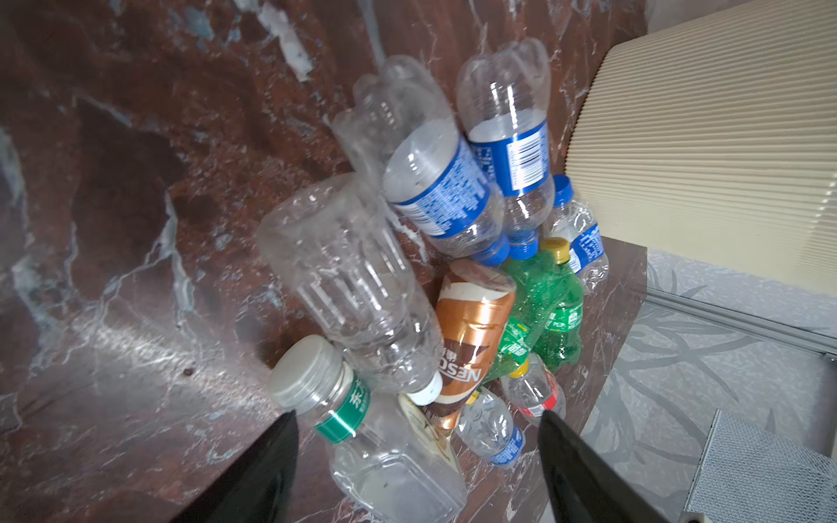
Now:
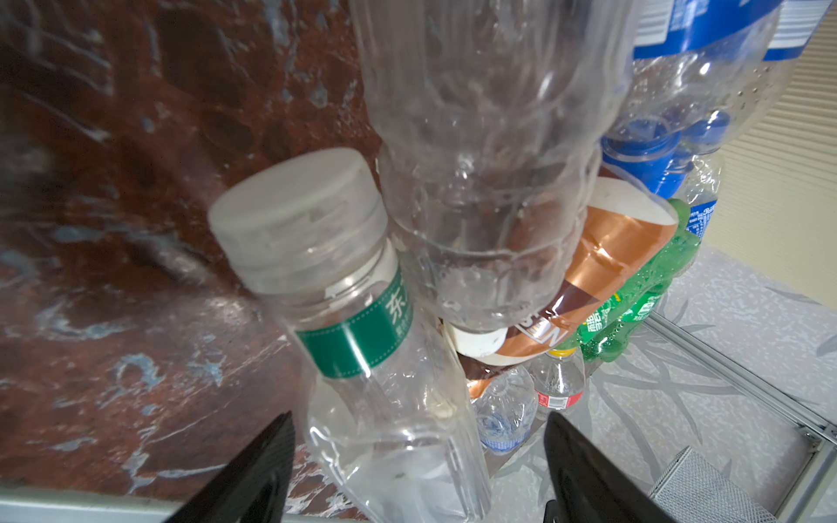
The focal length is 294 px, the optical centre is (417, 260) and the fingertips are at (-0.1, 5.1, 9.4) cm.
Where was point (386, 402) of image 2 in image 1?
[365, 445]
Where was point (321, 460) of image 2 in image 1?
[345, 489]
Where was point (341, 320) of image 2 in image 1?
[332, 413]
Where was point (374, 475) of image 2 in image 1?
[372, 488]
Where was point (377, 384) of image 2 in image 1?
[359, 437]
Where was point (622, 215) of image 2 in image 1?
[475, 301]
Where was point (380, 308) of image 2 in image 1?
[348, 401]
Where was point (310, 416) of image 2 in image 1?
[333, 465]
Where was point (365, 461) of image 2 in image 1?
[366, 482]
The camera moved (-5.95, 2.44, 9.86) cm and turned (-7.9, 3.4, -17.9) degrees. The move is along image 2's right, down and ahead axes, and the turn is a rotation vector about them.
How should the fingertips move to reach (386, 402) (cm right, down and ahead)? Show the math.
Match in image 1: (365, 445)
Lens distortion: small, but non-square pixels can throw off triangulation
Estimated depth ~ 9.0 cm
Right of the camera ~ -0.9 cm
Down from the camera ~ 4.1 cm
Offset = (right, down, depth) - fingertips = (-0.9, 4.1, 9.0) - (-0.1, 5.1, 9.4) = (-0.8, -1.0, -0.4) cm
Between the fingers? maybe
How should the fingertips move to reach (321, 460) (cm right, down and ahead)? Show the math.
Match in image 1: (345, 489)
Lens distortion: small, but non-square pixels can throw off triangulation
Estimated depth ~ 9.6 cm
Right of the camera ~ -3.1 cm
Down from the camera ~ 6.1 cm
Offset = (right, down, depth) - fingertips = (-3.1, 6.1, 9.6) - (-0.1, 5.1, 9.4) = (-3.0, 1.0, 0.2) cm
Between the fingers? maybe
